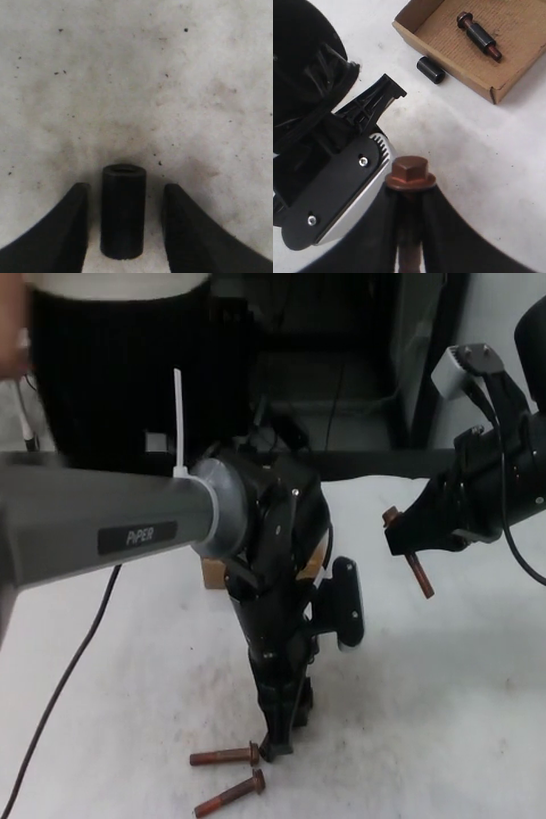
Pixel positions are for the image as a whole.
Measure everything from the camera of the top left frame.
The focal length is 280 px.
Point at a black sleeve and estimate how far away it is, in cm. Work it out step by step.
Position in the image: (123, 218)
Opposite edges: (121, 259), (125, 164)
Apparent span = √((125 − 121)² + (259 − 164)²) = 95 px
Actual span ≈ 3.7 cm
Depth = focal length × actual span / apparent span = 280 × 3.7 / 95 = 10.9 cm
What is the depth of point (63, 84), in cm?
12.5
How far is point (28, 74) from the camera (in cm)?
12.6
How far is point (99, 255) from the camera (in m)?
0.129
